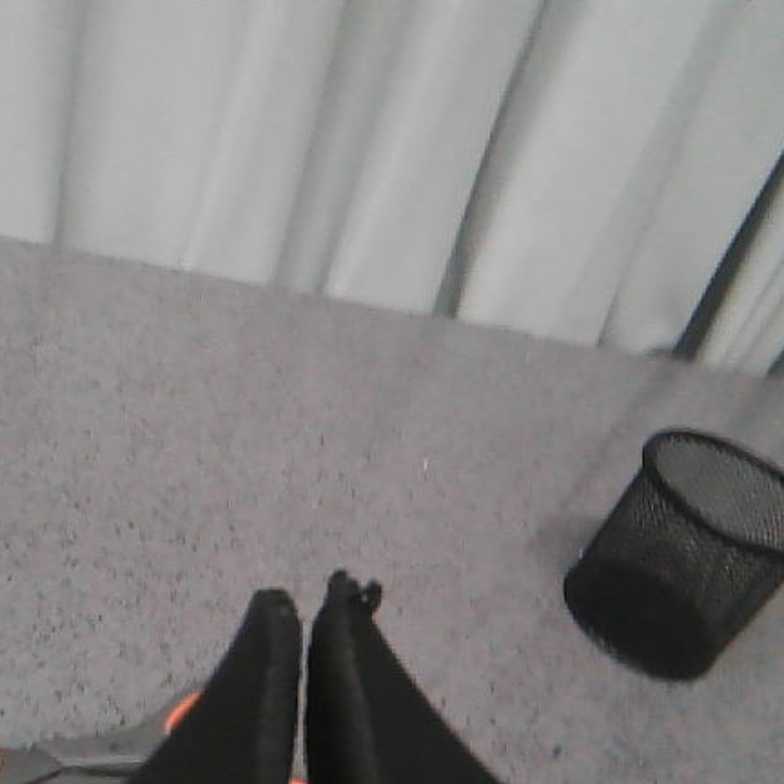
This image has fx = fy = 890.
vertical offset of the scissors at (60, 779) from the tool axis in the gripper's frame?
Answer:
down by 15.7 centimetres
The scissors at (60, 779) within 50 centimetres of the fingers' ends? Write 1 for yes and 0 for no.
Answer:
1
